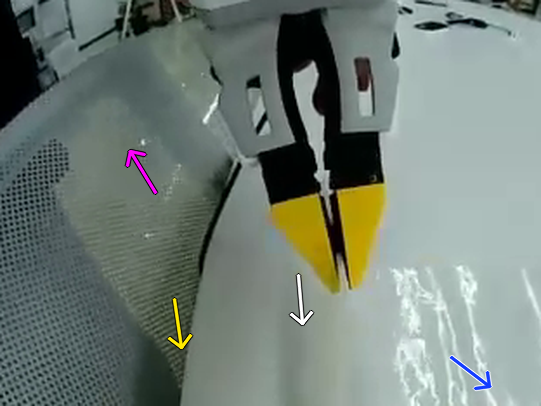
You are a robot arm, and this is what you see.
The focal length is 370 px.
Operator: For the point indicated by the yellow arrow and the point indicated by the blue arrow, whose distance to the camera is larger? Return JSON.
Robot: {"result": "point indicated by the yellow arrow"}
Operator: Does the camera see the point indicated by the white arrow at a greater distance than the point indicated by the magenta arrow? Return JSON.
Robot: {"result": false}
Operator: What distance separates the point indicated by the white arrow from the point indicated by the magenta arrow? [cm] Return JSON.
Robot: {"result_cm": 19.1}
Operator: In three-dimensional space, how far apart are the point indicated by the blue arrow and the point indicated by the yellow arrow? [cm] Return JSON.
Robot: {"result_cm": 20.5}
